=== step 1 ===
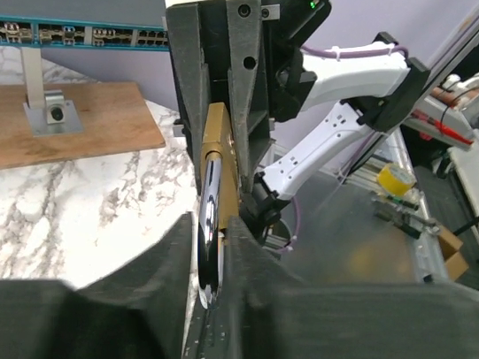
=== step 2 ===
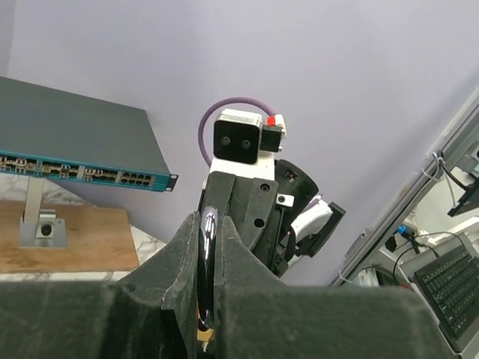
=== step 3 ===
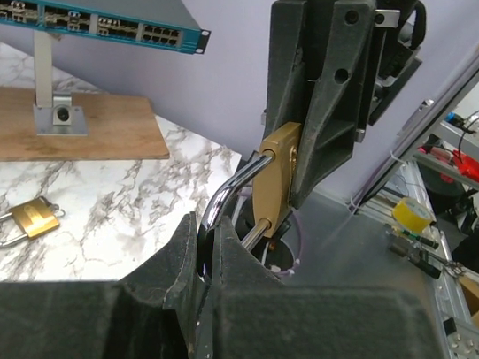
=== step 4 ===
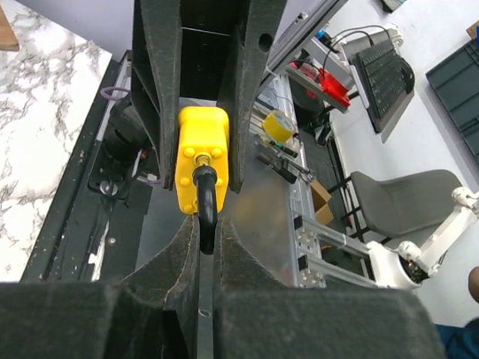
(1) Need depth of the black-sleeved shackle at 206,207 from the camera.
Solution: 5.6 in
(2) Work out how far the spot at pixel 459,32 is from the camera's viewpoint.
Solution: 100.0 in
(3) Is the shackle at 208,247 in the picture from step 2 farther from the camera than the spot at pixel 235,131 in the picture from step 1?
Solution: No
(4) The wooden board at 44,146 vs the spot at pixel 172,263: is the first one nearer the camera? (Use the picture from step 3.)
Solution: No
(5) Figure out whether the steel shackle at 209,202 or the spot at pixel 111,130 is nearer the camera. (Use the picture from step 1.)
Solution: The steel shackle at 209,202
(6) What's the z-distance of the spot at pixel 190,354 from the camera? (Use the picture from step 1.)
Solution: 21.7 in
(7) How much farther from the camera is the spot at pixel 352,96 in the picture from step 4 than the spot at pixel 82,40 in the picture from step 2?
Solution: 40.2 in
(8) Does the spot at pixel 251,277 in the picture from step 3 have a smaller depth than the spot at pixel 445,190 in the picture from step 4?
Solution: Yes
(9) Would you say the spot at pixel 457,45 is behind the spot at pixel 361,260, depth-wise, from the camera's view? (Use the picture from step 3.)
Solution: No
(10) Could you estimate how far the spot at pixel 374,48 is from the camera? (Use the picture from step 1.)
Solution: 18.2 in
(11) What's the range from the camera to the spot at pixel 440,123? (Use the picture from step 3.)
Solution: 29.9 in
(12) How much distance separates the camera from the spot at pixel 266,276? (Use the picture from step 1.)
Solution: 3.3 in
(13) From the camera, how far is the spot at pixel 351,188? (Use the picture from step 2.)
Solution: 33.2 in
